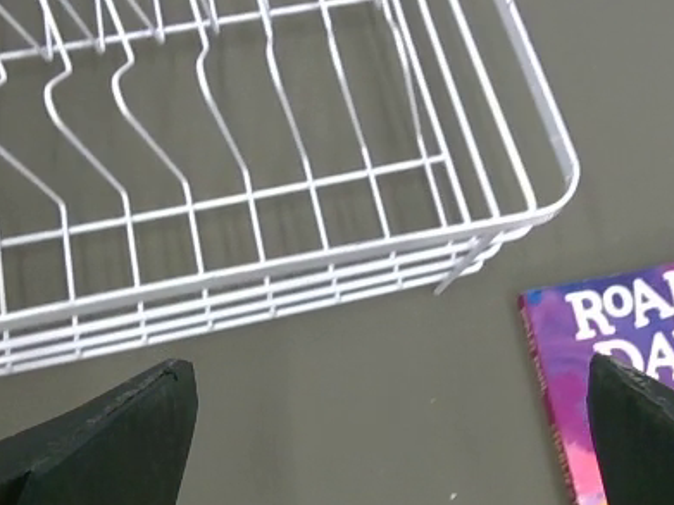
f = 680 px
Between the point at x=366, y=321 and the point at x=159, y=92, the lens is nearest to the point at x=366, y=321.
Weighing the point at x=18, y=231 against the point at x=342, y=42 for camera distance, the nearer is the point at x=18, y=231.
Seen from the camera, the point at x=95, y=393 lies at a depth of 0.320 m.
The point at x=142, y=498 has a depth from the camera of 0.120 m.
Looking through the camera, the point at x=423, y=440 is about 0.312 m away.
